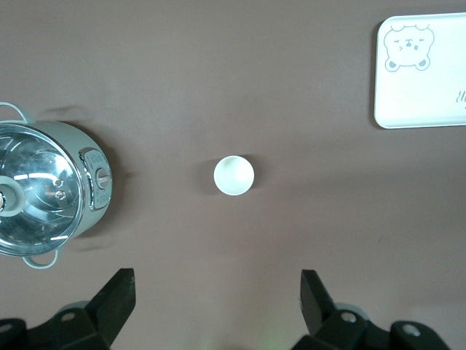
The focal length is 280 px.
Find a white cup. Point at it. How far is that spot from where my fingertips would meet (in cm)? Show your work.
Where the fingertips would meet: pixel (217, 285), depth ~ 16.4 cm
White cup: pixel (234, 173), depth ~ 57.7 cm
Forward = object depth - fingertip depth = 57.7 - 16.4 = 41.3 cm
Right of the fingertips ~ 0.8 cm
Down from the fingertips ~ -7.2 cm
Straight-line distance = sqrt(forward**2 + right**2 + down**2) = sqrt(41.3**2 + 0.8**2 + (-7.2)**2) = 41.9 cm
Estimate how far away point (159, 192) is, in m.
0.634
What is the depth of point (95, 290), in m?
0.677
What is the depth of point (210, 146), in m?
0.616
